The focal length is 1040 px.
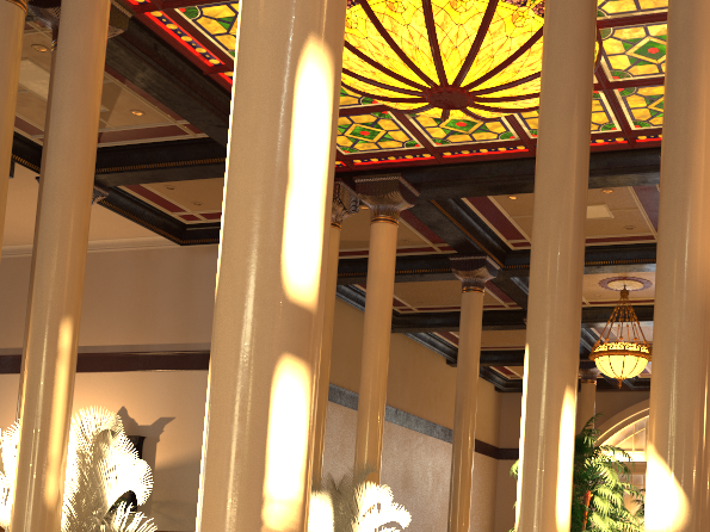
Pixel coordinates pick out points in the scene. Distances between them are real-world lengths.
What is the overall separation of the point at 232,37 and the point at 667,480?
7205mm

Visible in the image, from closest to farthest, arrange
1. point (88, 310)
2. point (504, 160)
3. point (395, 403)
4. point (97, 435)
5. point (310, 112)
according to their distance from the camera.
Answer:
point (310, 112) < point (97, 435) < point (504, 160) < point (88, 310) < point (395, 403)

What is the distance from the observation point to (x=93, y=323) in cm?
1899

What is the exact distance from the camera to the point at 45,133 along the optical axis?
9925 millimetres

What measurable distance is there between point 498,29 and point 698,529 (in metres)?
5.49

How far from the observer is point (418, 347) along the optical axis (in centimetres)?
2420

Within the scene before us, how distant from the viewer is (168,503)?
1735 cm

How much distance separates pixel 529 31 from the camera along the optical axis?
9.94 meters

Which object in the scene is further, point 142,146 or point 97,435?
point 142,146

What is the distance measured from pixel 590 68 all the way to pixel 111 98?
7.57 metres

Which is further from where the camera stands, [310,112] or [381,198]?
[381,198]

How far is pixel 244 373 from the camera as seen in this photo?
3.32 meters

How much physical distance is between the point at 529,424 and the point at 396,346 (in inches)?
659

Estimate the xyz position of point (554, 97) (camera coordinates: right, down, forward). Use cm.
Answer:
(127, -108, 694)

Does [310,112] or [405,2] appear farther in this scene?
[405,2]

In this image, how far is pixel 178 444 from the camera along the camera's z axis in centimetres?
1758

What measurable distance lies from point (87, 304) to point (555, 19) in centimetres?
1361

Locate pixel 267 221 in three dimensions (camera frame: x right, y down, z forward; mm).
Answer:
(-271, -131, 3440)

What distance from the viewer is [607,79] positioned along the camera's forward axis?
37.2 feet

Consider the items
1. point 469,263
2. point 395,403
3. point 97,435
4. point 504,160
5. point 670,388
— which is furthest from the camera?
point 395,403

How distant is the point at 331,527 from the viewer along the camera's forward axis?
12526 millimetres

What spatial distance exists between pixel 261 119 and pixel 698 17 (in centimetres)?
410

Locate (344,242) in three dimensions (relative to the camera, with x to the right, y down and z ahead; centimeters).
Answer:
(-17, -36, 1782)
